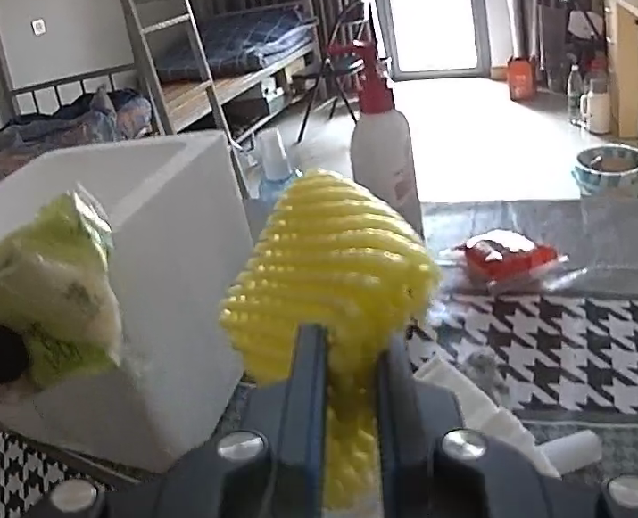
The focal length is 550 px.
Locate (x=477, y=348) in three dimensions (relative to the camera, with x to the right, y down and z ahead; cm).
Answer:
(11.2, 6.5, 37.4)

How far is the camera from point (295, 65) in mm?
3537

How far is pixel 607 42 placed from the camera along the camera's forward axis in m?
2.56

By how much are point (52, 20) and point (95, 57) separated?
42.4 centimetres

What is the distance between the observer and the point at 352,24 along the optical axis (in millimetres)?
3001

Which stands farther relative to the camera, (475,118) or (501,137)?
(475,118)

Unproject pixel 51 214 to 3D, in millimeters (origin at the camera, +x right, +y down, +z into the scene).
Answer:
(-86, -12, 160)

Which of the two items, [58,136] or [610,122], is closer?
[58,136]

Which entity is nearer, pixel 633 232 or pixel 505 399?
pixel 505 399

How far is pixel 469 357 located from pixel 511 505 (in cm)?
27.7

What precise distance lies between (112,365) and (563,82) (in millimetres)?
3407

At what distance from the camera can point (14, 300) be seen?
0.15 m

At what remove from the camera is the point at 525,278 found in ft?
1.34

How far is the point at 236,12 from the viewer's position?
12.316ft

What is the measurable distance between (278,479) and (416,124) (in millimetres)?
3168

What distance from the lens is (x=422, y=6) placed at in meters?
3.68

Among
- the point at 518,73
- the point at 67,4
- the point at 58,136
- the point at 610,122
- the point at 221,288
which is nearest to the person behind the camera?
the point at 221,288

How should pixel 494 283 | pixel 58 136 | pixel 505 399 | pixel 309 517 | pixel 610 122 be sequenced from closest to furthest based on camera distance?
pixel 309 517, pixel 505 399, pixel 494 283, pixel 58 136, pixel 610 122

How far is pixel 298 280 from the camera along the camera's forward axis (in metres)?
0.15

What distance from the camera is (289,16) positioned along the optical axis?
3585mm

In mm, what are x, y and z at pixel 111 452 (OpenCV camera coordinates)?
(-137, 129, 327)

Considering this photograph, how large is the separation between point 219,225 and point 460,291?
201 mm

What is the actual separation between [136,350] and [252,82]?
2914mm
